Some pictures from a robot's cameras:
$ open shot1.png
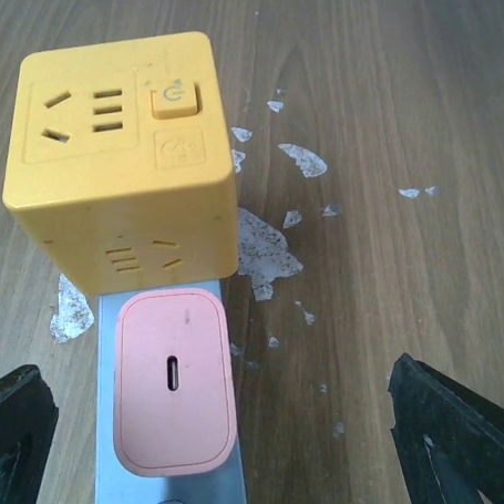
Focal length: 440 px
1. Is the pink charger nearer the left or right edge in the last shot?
Left.
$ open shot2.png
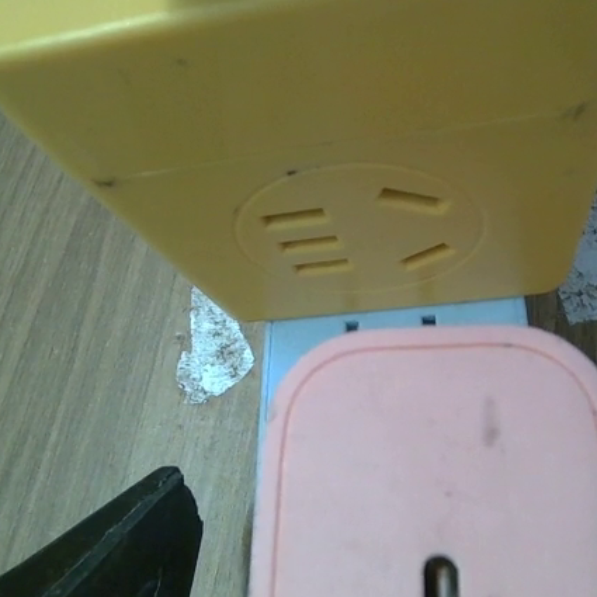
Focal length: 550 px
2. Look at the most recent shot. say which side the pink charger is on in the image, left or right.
Right.
